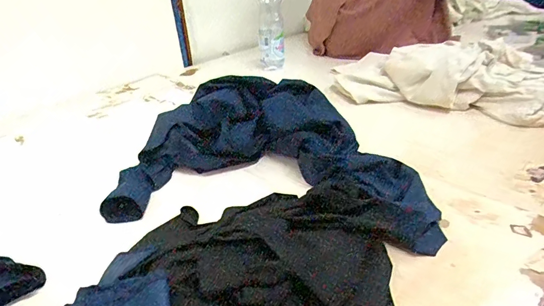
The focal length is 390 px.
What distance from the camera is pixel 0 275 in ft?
1.635

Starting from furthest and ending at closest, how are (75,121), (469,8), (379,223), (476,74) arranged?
1. (469,8)
2. (75,121)
3. (476,74)
4. (379,223)

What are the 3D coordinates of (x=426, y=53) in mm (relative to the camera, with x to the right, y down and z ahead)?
(401, -257, 1005)

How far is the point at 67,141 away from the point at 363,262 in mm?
778

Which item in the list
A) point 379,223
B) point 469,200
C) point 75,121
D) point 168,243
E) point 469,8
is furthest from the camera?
point 469,8

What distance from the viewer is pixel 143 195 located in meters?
0.700

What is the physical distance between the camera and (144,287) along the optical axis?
44.5cm

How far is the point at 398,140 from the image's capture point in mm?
872

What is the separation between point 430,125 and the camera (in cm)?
90.0

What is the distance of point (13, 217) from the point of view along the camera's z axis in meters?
0.678

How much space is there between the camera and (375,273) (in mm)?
501

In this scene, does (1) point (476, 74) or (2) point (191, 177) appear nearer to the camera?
(2) point (191, 177)

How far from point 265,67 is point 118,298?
3.251 feet

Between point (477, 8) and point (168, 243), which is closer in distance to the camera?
point (168, 243)

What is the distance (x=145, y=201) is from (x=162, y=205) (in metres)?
0.033

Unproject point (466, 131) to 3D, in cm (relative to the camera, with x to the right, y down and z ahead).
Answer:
(42.9, -4.7, 85.4)

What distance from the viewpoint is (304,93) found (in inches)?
30.03

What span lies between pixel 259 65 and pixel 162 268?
952mm

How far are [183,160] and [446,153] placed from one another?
528mm

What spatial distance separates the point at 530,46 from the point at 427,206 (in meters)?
0.981

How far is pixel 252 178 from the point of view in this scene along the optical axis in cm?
74.1

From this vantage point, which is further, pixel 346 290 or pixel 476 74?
pixel 476 74

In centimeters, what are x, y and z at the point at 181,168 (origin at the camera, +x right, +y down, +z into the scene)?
(-18.0, 3.1, 77.0)
